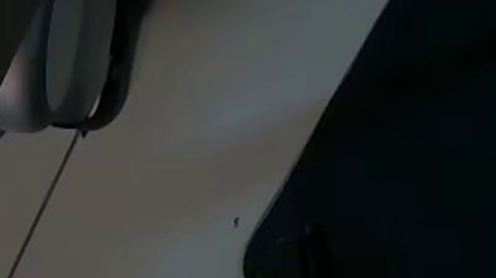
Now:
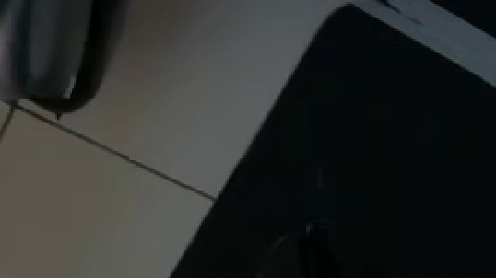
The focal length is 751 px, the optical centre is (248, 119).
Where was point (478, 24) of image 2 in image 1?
out of view
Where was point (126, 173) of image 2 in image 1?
out of view
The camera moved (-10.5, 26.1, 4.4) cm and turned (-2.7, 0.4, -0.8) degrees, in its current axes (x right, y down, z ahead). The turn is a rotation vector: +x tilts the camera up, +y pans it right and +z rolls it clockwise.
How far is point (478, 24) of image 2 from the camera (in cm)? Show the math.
Match in image 1: out of view, so can't triangulate
Depth ≈ 55.0 cm
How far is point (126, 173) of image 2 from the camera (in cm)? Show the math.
Match in image 1: out of view, so can't triangulate
Depth ≈ 61.3 cm
